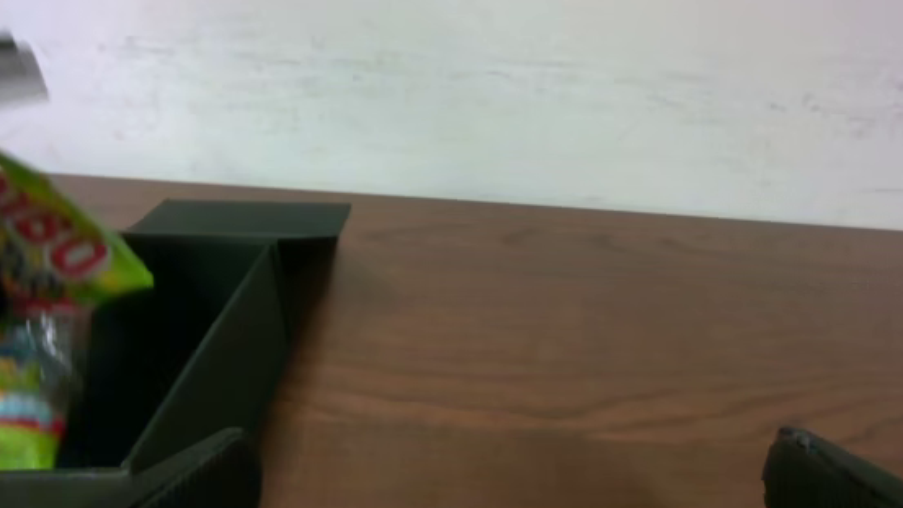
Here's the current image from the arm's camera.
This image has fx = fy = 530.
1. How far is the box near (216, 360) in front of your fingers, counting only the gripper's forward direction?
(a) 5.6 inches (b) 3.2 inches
(a)
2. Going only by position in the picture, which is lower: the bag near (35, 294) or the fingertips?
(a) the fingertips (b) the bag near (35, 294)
(a)
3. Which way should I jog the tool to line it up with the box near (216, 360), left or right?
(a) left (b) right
(a)
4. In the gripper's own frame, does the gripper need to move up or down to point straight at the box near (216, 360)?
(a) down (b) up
(a)
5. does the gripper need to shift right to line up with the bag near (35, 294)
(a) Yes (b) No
(b)
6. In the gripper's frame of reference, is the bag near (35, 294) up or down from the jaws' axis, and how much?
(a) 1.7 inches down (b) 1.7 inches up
(a)
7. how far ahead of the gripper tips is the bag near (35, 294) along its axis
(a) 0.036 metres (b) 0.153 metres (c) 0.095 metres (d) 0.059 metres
(b)
